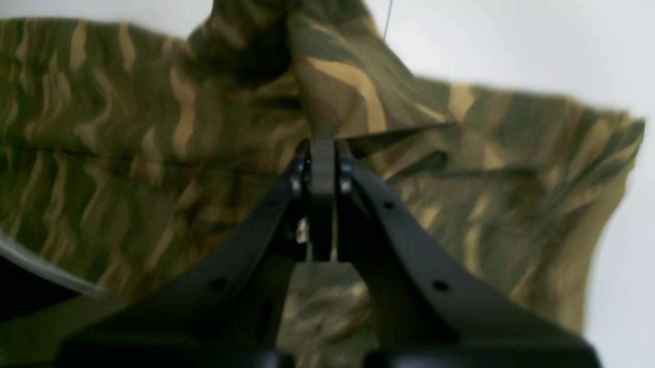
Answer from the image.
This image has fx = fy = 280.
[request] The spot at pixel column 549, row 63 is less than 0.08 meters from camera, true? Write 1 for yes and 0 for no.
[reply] 0
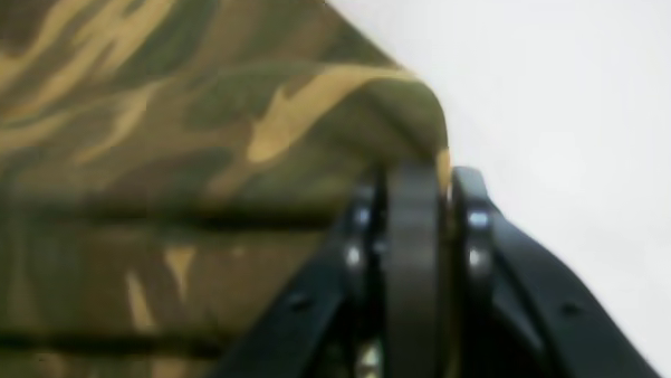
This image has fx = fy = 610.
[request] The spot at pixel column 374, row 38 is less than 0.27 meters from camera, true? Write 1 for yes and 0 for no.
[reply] 1
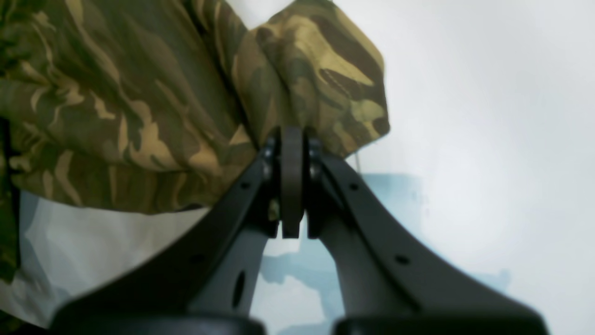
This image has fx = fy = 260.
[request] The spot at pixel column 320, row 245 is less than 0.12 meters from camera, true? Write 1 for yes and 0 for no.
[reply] 0
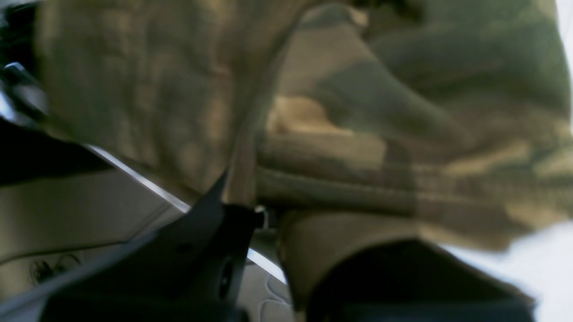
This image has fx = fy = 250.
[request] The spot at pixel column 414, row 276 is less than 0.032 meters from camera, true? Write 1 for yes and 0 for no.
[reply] 0
